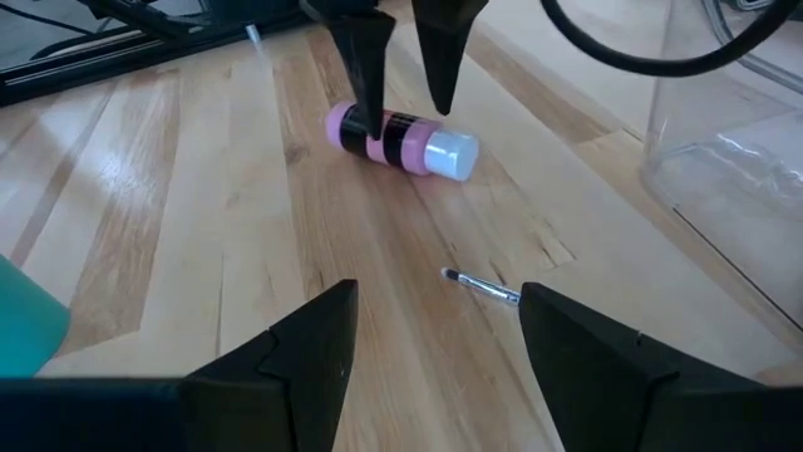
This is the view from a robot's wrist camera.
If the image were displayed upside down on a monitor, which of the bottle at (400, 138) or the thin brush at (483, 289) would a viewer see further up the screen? the thin brush
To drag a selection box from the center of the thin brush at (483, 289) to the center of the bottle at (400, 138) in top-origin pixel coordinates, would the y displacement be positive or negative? negative
